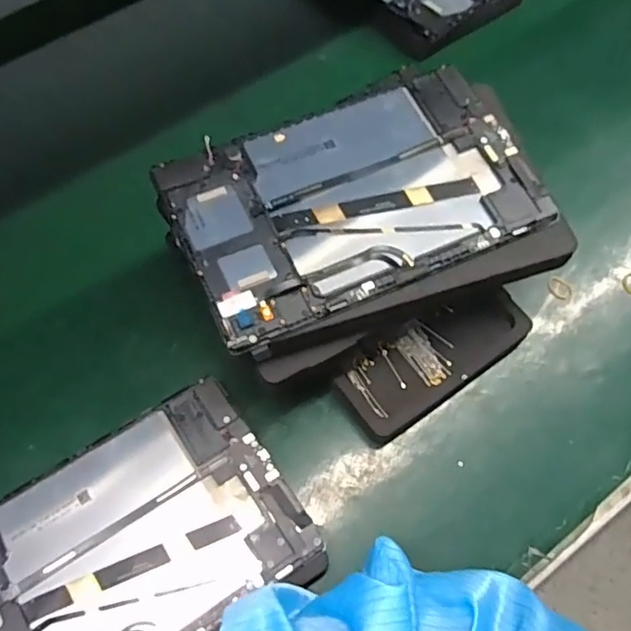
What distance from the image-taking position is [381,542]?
293mm

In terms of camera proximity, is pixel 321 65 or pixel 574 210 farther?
pixel 321 65

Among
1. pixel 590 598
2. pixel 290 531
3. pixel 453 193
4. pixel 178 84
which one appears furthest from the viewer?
pixel 590 598

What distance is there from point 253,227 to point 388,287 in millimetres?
99

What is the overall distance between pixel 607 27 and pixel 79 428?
0.66 metres

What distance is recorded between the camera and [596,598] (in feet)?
3.40

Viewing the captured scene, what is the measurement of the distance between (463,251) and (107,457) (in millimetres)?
283

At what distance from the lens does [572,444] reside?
414 mm

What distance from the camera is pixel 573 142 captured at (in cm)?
55.5

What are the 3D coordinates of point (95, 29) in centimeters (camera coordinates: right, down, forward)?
(-23.0, -29.1, 62.0)

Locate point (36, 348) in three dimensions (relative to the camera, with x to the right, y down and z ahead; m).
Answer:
(-0.234, 0.031, 0.466)

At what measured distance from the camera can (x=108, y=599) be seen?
1.102ft

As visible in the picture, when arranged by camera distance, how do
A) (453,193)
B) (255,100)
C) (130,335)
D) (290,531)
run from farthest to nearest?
1. (255,100)
2. (130,335)
3. (453,193)
4. (290,531)

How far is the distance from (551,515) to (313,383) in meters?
0.20

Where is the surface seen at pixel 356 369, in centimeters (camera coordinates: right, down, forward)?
(3.1, 4.5, 42.5)

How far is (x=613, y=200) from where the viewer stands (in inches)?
20.10

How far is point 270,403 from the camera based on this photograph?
0.43 meters

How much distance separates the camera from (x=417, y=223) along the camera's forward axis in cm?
38.5

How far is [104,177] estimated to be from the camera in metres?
0.53

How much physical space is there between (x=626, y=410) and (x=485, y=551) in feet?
0.52

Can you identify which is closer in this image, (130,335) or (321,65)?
(130,335)

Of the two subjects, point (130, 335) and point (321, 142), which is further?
point (130, 335)

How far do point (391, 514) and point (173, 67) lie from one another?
0.56 m
